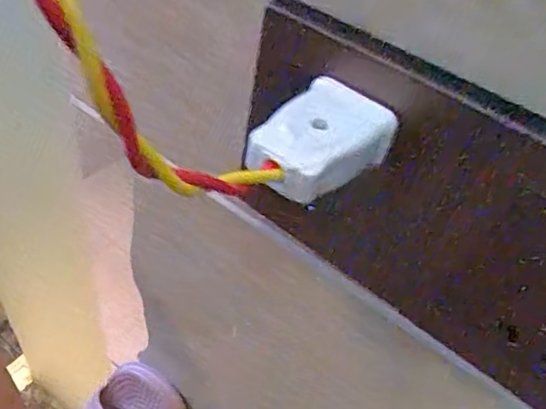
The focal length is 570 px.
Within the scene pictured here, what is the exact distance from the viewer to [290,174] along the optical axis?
0.173m

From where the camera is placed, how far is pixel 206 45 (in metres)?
0.241

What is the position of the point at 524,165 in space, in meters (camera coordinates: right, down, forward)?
(0.068, -0.009, 0.175)

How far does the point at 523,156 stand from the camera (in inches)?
6.82

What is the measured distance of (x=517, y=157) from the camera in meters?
0.174

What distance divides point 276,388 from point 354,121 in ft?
0.846

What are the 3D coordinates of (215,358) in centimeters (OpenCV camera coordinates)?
(-4.2, 11.2, 40.0)

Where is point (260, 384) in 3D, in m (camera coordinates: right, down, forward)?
(-0.010, 0.128, 0.395)

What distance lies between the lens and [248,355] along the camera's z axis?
0.385m

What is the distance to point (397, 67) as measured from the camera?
0.189 meters

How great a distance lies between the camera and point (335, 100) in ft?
0.622

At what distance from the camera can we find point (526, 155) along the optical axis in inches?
6.79

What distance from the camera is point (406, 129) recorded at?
0.189 meters
